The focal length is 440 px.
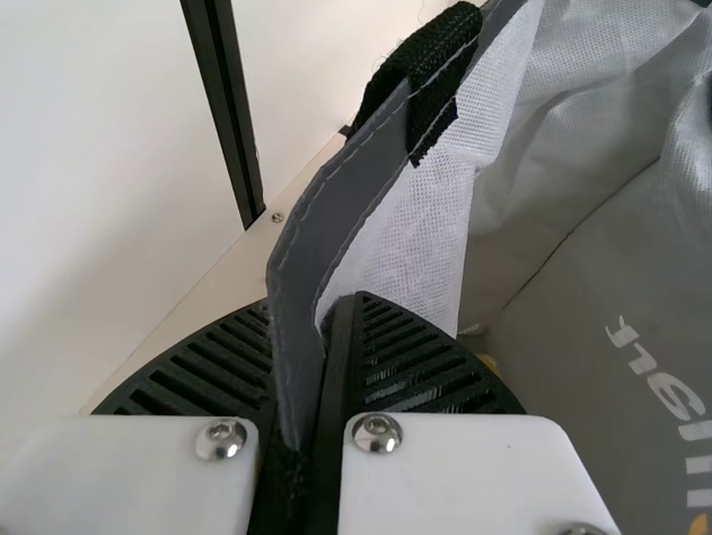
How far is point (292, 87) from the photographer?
426mm

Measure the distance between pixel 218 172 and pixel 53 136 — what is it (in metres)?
0.157

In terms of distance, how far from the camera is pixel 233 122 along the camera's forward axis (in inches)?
14.85

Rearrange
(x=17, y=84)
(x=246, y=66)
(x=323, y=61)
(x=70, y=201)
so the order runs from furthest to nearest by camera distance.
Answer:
(x=323, y=61), (x=246, y=66), (x=70, y=201), (x=17, y=84)

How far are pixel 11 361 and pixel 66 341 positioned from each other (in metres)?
0.039

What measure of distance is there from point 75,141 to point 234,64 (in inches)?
5.36

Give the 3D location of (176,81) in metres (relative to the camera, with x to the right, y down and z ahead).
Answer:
(-0.125, -0.129, 0.303)

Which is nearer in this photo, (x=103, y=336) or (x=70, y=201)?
(x=70, y=201)

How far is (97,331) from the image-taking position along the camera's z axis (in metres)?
0.369

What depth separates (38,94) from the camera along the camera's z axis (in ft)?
0.755

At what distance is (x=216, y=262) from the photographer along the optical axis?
47.7 centimetres

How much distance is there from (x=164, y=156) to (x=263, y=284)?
179 millimetres

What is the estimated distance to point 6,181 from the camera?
24.0cm

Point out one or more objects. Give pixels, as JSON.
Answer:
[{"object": "yellow scrap", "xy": [490, 362]}]

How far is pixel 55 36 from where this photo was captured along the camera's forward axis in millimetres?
222

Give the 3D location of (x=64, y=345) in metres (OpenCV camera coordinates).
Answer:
(-0.229, 0.062, 0.345)

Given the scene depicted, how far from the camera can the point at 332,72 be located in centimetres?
47.7

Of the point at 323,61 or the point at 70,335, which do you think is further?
the point at 323,61
